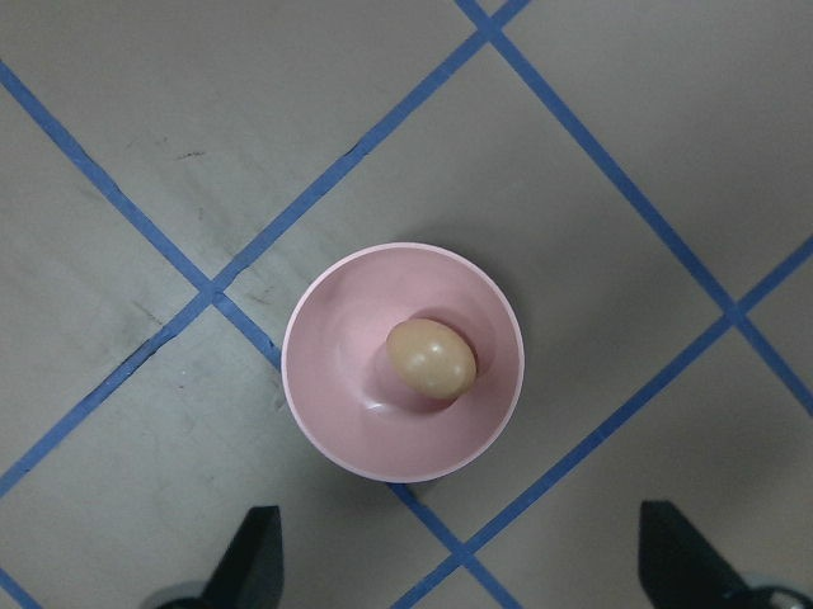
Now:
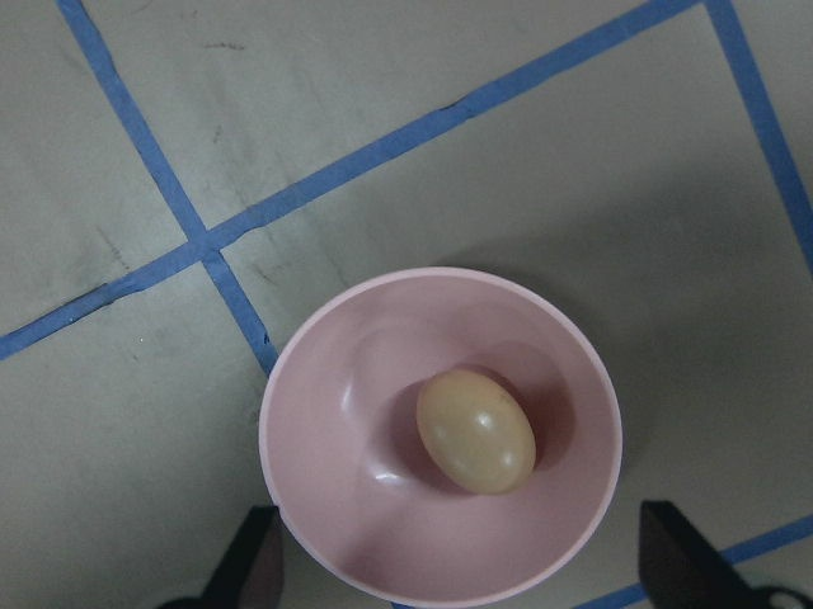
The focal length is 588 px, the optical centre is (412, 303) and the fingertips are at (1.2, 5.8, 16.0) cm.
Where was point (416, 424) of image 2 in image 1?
[392, 368]
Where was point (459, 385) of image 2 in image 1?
[412, 328]
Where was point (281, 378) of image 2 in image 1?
[288, 360]
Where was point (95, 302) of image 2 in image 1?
[144, 355]
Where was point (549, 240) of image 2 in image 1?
[443, 218]
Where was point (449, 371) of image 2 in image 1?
[402, 322]
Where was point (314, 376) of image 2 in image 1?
[311, 351]
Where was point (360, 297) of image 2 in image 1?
[324, 284]
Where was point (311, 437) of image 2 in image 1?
[321, 394]
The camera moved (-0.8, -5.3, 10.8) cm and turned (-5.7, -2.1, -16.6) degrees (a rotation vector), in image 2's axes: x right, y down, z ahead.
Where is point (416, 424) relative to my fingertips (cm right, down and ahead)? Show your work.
Match in image 1: (392, 368)
Lens distortion: small
Corrected for the turn = (392, 368) rotated by (5.7, 2.1, 16.6) degrees = (404, 305)
Disparity in y = 305 - 424 = -119 px
Pixels from centre = 305 - 303 = 2 px
Depth = (focal length * move down - pixels from centre * move ahead) / disparity = (588 * (-5.3) - 2 * 10.8) / (-119) = (-3116.4 - 21.6) / (-119) = -3138 / (-119) = 26.4 cm
Right of the camera = (x - centre x) * depth / focal length = (416 - 412) * 26.4 / 588 = 0.2 cm
Down from the camera = (y - centre y) * depth / focal length = (424 - 303) * 26.4 / 588 = 5.4 cm
Offset = (right, down, depth) - fingertips = (0.2, 5.4, 26.4) - (1.2, 5.8, 16.0) = (-1.0, -0.4, 10.4) cm
Is that point where the fingertips would close? no
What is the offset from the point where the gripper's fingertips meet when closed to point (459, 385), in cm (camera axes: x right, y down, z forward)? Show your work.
Match in image 1: (412, 328)
Lens distortion: small
Corrected for the turn = (412, 328) rotated by (5.7, 2.1, 16.6) degrees = (435, 272)
Disparity in y = 272 - 385 = -113 px
Pixels from centre = 272 - 303 = -31 px
Depth = (focal length * move down - pixels from centre * move ahead) / disparity = (588 * (-5.3) - (-31) * 10.8) / (-113) = (-3116.4 - (-334.8)) / (-113) = -2781.6 / (-113) = 24.6 cm
Right of the camera = (x - centre x) * depth / focal length = (459 - 412) * 24.6 / 588 = 2.0 cm
Down from the camera = (y - centre y) * depth / focal length = (385 - 303) * 24.6 / 588 = 3.4 cm
Offset = (right, down, depth) - fingertips = (2.0, 3.4, 24.6) - (1.2, 5.8, 16.0) = (0.8, -2.4, 8.6) cm
Is that point where the fingertips would close? no
